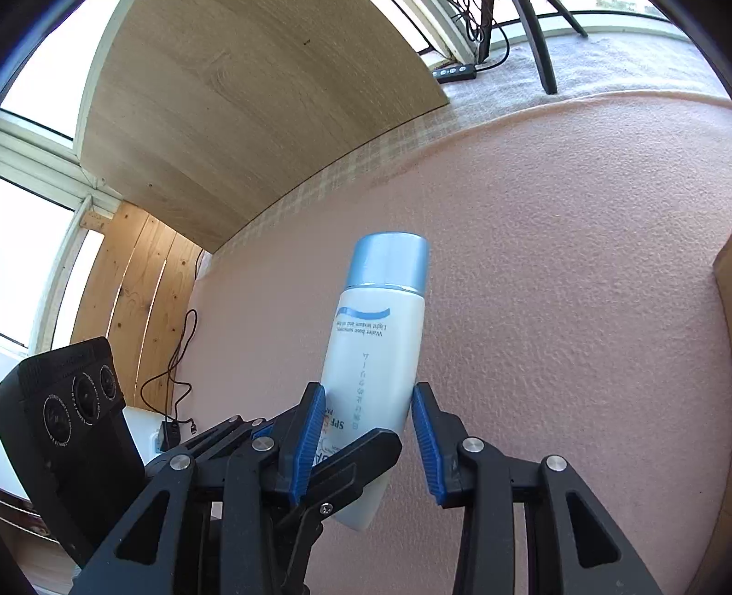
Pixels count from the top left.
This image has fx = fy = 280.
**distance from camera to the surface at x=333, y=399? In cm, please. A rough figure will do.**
11 centimeters

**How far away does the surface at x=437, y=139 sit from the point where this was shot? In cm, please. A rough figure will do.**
25 centimeters

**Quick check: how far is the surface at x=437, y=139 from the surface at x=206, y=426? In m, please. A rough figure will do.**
0.48 meters

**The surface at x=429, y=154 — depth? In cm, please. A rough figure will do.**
24 centimeters

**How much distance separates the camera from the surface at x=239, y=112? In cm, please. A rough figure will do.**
28 centimeters

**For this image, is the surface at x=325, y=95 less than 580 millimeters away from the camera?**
yes

